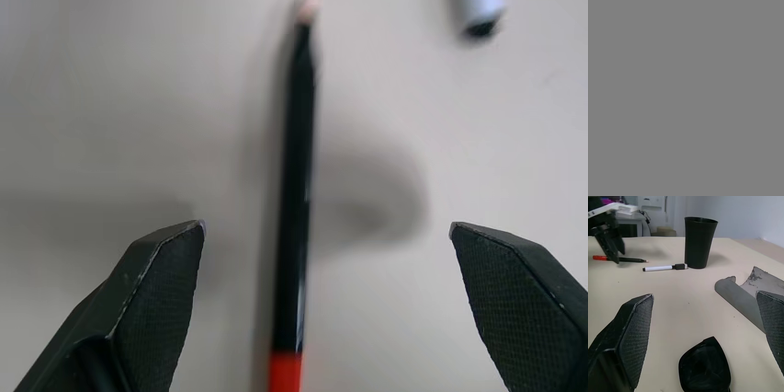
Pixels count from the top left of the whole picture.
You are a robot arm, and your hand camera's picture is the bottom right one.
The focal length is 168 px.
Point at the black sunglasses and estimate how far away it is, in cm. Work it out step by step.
Position in the image: (705, 365)
Edges: (679, 364), (728, 364)
Apparent size = 728 − 679 = 49 px
Physical size ≈ 5.4 cm
Distance from the camera = focal length × physical size ÷ apparent size = 168 × 5.4 ÷ 49 = 18.5 cm
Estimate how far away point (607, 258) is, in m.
0.425
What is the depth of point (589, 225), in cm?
35.1
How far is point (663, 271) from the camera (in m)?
0.411
